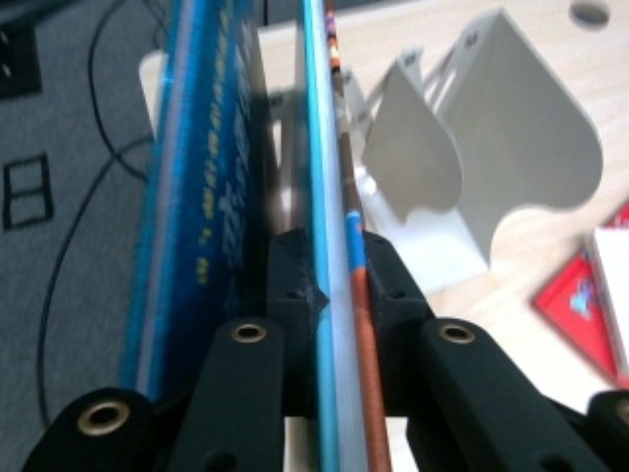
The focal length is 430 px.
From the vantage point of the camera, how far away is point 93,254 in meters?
1.024

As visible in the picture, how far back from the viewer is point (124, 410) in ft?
0.187

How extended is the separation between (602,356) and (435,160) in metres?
0.235

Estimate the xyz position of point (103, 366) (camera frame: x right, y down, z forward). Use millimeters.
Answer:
(-479, 297, 932)

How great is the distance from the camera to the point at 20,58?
1.232m

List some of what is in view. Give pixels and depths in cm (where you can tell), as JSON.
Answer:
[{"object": "rack", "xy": [510, 148], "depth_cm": 33.0}, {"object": "blue book", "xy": [201, 177]}]

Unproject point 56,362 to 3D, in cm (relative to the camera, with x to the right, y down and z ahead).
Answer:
(-58.7, 28.9, 92.5)

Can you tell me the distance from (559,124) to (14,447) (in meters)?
1.108

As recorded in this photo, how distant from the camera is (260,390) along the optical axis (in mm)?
58

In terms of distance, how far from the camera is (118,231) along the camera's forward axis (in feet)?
3.456

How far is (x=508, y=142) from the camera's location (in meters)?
0.329

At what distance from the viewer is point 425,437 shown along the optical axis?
0.074m

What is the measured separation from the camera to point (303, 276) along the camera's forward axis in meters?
0.085

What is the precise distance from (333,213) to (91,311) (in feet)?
3.443

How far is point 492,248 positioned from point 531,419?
39.0 centimetres

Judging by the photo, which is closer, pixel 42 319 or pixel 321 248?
pixel 321 248

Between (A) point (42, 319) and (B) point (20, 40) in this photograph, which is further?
(B) point (20, 40)

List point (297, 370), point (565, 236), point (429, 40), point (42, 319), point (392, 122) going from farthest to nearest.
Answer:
point (42, 319)
point (429, 40)
point (565, 236)
point (392, 122)
point (297, 370)
